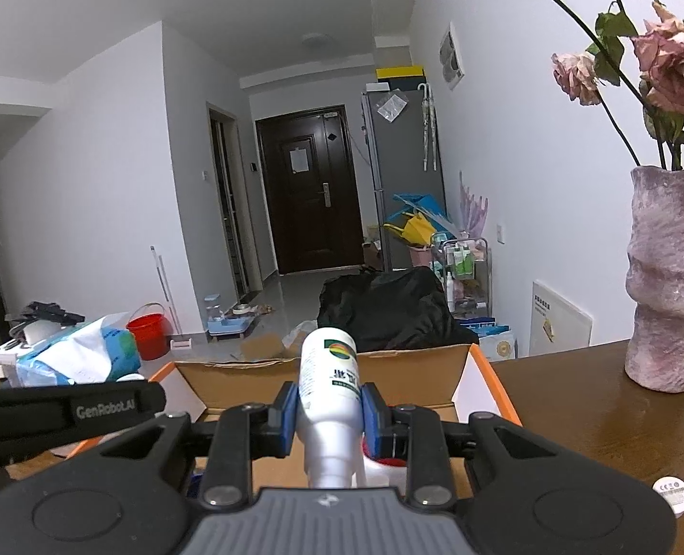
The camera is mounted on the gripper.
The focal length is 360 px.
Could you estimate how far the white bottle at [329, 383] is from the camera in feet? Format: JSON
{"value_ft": 0.4}

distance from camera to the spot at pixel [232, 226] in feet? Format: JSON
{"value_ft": 11.8}

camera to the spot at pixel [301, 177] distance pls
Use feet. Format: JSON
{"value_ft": 14.6}

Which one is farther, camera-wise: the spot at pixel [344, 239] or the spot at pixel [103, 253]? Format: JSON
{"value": "spot at pixel [344, 239]"}

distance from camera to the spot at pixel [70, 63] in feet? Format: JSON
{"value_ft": 6.7}

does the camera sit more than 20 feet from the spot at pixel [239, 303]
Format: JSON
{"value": false}

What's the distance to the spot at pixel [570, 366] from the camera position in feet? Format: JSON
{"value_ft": 1.2}

